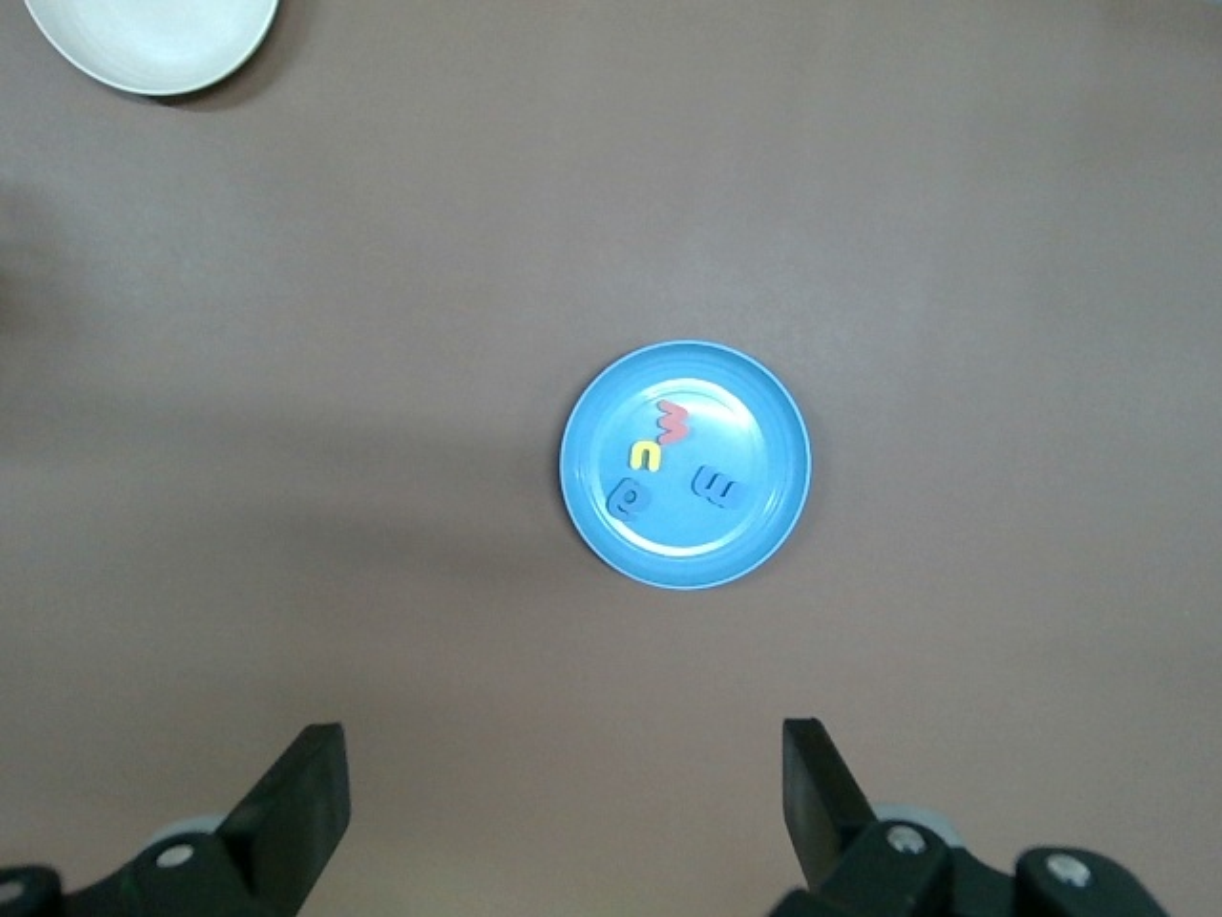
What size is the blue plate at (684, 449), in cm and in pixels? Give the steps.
Real size ≈ 19.8 cm
Edges: (597, 553), (774, 376)
Size in the image = √((774 - 597)² + (553 - 376)²) = 250 px
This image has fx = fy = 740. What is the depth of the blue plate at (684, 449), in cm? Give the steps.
Distance from the camera = focal length · real size / size in the image = 740 · 19.8 / 250 = 58.6 cm
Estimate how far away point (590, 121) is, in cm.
57.6
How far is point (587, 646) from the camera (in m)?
0.62
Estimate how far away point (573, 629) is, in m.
0.62
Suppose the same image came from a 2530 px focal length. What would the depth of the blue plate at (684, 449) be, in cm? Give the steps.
Distance from the camera = focal length · real size / size in the image = 2530 · 19.8 / 250 = 200.4 cm
